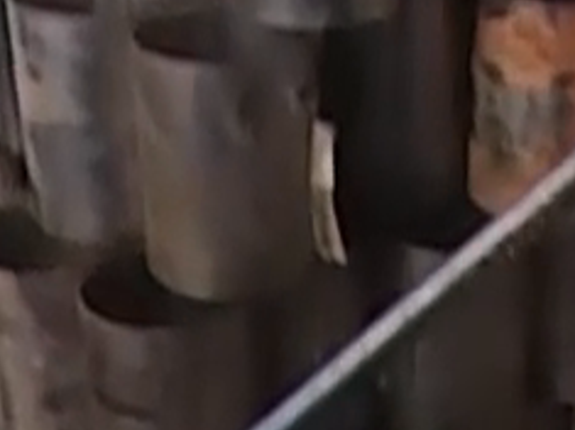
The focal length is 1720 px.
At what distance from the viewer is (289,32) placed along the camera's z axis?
0.856 meters

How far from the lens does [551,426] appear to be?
102.2 cm

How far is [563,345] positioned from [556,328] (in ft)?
0.059

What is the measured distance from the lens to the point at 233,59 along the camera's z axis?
33.82 inches

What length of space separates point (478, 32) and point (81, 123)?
0.208 m

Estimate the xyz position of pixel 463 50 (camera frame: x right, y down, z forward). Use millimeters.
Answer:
(90, -85, 885)

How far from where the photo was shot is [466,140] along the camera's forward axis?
0.917m

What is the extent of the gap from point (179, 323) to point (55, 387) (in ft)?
0.365

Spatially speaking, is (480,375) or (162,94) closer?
(162,94)

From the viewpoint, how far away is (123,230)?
0.922 meters

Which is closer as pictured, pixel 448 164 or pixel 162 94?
pixel 162 94

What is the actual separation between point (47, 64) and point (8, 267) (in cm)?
11.1

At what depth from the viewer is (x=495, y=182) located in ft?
2.977

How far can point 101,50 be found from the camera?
0.885 m

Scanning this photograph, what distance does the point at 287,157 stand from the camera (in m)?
0.845

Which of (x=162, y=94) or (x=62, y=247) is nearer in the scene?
(x=162, y=94)

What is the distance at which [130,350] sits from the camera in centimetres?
87.1

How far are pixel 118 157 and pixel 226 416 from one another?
0.149m

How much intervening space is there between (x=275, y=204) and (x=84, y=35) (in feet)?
0.440

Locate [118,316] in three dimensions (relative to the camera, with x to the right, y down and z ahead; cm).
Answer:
(-8.4, 5.1, 86.7)

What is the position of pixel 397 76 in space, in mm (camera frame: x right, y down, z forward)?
(56, -70, 877)
